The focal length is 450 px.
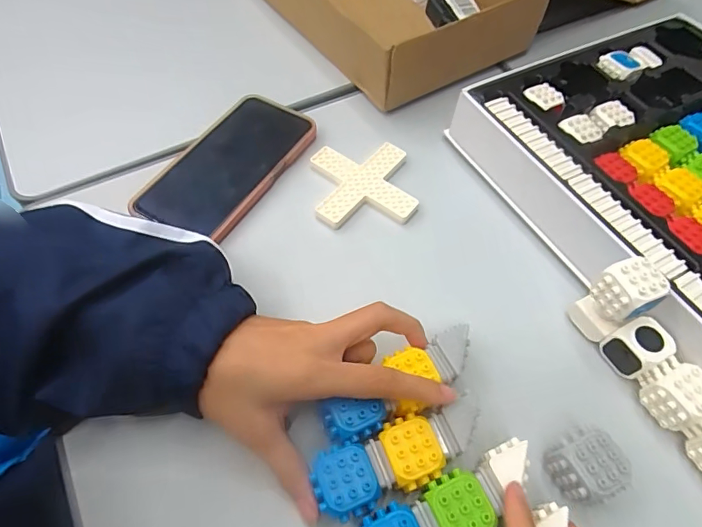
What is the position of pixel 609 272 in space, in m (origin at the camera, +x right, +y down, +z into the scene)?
(0.164, 0.006, 0.280)

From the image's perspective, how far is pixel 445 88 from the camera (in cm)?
46.6

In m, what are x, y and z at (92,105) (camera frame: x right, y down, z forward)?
(-0.688, -0.421, 1.195)

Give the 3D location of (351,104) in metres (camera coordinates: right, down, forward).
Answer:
(0.000, -0.164, 0.459)

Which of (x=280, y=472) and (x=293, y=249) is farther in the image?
(x=293, y=249)

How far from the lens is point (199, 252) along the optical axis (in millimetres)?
289

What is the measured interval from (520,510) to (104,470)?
9.43 inches

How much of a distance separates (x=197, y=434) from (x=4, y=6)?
3.842ft

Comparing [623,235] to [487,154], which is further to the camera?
[487,154]

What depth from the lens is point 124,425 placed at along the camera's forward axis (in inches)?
11.14

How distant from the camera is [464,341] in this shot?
291mm

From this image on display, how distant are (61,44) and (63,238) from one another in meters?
1.04

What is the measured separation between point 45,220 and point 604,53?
0.49 meters

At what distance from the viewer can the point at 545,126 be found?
36.9 cm

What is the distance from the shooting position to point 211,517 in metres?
0.26

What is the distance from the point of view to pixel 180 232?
303 mm

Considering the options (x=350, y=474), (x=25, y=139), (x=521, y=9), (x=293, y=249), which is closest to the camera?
(x=350, y=474)

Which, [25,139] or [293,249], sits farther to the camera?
[25,139]

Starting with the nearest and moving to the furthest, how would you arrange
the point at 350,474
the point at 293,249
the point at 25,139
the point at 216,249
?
1. the point at 350,474
2. the point at 216,249
3. the point at 293,249
4. the point at 25,139

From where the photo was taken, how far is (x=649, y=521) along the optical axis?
269mm

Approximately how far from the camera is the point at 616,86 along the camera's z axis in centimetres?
39.8

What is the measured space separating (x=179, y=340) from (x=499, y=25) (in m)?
0.41
